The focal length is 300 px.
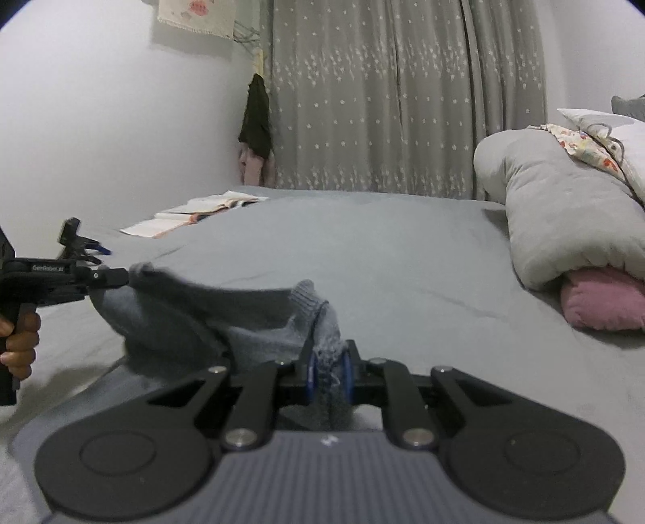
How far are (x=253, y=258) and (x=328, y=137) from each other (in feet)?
6.56

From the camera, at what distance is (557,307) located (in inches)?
14.41

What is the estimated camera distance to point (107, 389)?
9.49 inches

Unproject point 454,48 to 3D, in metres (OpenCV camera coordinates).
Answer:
(0.934, -1.713, 1.598)

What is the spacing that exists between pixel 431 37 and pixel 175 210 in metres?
2.14

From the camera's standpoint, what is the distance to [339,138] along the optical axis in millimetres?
2245

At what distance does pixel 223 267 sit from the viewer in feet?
1.90

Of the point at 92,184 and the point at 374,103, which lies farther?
the point at 374,103

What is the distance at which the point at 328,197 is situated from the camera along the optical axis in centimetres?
127.9

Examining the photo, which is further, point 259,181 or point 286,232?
point 259,181

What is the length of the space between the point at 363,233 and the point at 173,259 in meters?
0.48

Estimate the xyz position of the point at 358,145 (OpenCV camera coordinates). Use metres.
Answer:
(0.232, -1.049, 2.205)

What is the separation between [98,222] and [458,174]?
248.9 centimetres

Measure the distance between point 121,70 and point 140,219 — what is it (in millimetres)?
1069

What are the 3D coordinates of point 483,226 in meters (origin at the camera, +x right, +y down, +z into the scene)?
(0.456, -0.152, 0.796)

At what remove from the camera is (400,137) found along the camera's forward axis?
2.05 metres

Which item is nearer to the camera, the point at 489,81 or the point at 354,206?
the point at 354,206

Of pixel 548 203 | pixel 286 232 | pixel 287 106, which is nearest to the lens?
pixel 548 203

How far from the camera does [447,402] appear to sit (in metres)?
0.07

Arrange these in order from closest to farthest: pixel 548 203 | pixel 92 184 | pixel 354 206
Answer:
1. pixel 548 203
2. pixel 354 206
3. pixel 92 184

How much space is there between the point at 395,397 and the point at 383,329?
29.5 cm

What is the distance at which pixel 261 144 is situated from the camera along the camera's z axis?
2264mm

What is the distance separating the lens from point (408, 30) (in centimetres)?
165.8
